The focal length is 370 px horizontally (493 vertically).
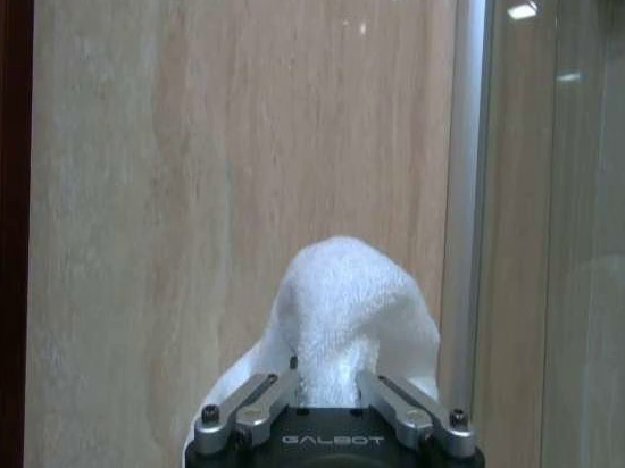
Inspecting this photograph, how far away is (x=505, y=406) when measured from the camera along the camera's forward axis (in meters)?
0.525

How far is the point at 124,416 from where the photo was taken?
11.01 inches

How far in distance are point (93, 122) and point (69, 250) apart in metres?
0.070

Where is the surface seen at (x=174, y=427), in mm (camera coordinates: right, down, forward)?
(-116, 122, 305)

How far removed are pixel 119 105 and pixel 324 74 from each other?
207 millimetres

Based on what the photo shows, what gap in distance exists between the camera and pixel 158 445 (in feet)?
0.974

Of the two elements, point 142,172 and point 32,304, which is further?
point 142,172

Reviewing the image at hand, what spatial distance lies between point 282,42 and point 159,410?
273 millimetres

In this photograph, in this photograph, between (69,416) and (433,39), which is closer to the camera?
(69,416)

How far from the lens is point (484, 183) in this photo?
0.555 meters

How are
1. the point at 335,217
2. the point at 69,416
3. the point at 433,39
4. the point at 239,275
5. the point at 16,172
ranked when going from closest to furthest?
the point at 16,172
the point at 69,416
the point at 239,275
the point at 335,217
the point at 433,39

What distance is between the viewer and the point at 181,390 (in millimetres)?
307

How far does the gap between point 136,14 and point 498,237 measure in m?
0.500

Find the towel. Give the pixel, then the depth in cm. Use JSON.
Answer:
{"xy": [344, 323], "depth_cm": 16.6}

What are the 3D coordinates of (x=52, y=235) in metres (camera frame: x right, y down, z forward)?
(-0.177, 0.001, 0.246)

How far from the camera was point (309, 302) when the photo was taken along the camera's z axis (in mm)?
172

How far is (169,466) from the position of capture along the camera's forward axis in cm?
30.3

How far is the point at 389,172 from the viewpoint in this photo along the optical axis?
47.2 centimetres
